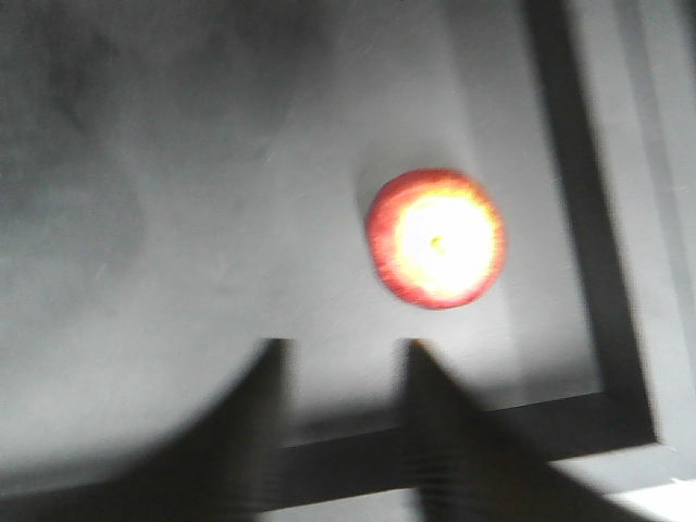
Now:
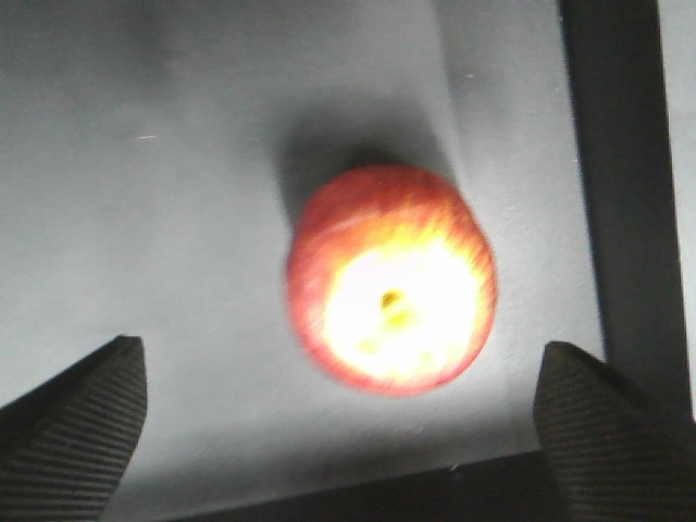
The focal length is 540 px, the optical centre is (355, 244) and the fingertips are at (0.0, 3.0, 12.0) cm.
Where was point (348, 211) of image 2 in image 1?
[409, 184]
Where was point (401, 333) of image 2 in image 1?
[444, 260]
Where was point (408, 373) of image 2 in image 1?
[448, 290]
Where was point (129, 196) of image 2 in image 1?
[256, 197]
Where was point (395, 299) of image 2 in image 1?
[439, 241]
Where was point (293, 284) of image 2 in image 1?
[374, 228]
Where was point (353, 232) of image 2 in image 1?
[413, 193]
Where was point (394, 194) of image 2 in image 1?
[438, 174]
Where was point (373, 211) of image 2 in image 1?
[425, 183]
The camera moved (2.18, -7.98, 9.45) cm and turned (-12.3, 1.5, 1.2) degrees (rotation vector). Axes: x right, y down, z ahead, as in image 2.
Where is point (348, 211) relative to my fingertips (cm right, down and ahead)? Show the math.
Same point in image 1: (409, 184)
Lens distortion: small
Without the rotation = (409, 184) rotated by (12.3, -1.5, -1.2) degrees = (394, 61)
Disparity in y = 61 - 211 = -150 px
Pixels from centre = 61 - 244 = -183 px
Depth = (focal length · move down - pixels from centre · move ahead) / disparity = (540 · (-7.98) - (-183) · 9.45) / (-150) = (-4309.2 - (-1729.35)) / (-150) = -2579.85 / (-150) = 17.2 cm
Right of the camera = (x - centre x) · depth / focal length = (348 - 355) · 17.2 / 540 = -0.2 cm
Down from the camera = (y - centre y) · depth / focal length = (211 - 244) · 17.2 / 540 = -1.1 cm
From the fingertips = (right, down, depth) - fingertips = (-0.2, -1.1, 17.2) - (0.0, 3.0, 12.0) = (-0.2, -4.1, 5.2) cm
Between the fingers? no
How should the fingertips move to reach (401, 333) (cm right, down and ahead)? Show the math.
Same point in image 1: (444, 260)
Lens distortion: small
Without the rotation = (444, 260) rotated by (12.3, -1.5, -1.2) degrees = (430, 141)
Disparity in y = 141 - 333 = -192 px
Pixels from centre = 141 - 244 = -103 px
Depth = (focal length · move down - pixels from centre · move ahead) / disparity = (540 · (-7.98) - (-103) · 9.45) / (-192) = (-4309.2 - (-973.35)) / (-192) = -3335.85 / (-192) = 17.4 cm
Right of the camera = (x - centre x) · depth / focal length = (401 - 355) · 17.4 / 540 = 1.5 cm
Down from the camera = (y - centre y) · depth / focal length = (333 - 244) · 17.4 / 540 = 2.9 cm
From the fingertips = (right, down, depth) - fingertips = (1.5, 2.9, 17.4) - (0.0, 3.0, 12.0) = (1.5, -0.1, 5.4) cm
Between the fingers? no
